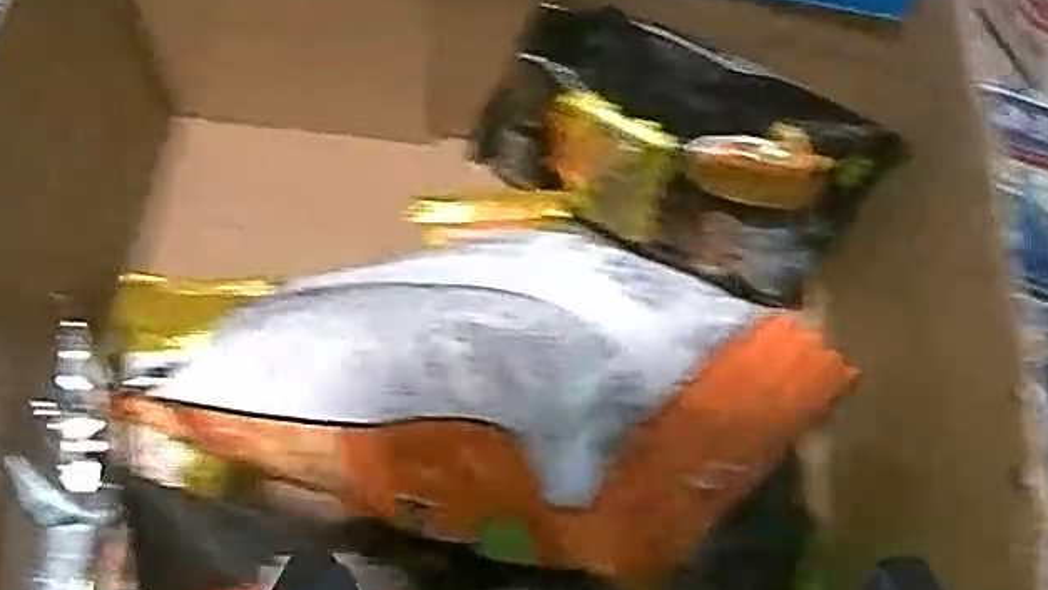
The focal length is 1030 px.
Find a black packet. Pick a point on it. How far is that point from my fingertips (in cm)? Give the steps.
Where the fingertips would meet: pixel (599, 572), depth ≈ 13.1 cm
Black packet: pixel (742, 126), depth ≈ 24.6 cm
Forward = object depth − fingertip depth = 24.6 − 13.1 = 11.5 cm
Right of the fingertips ≈ 3.5 cm
Down from the fingertips ≈ -7.8 cm
Total distance = √(forward² + right² + down²) = √(11.5² + 3.5² + (-7.8)²) = 14.3 cm
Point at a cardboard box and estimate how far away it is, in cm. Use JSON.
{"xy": [213, 87], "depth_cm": 30.0}
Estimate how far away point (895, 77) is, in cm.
26.2
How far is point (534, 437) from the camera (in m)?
0.171
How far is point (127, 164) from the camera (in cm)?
28.4
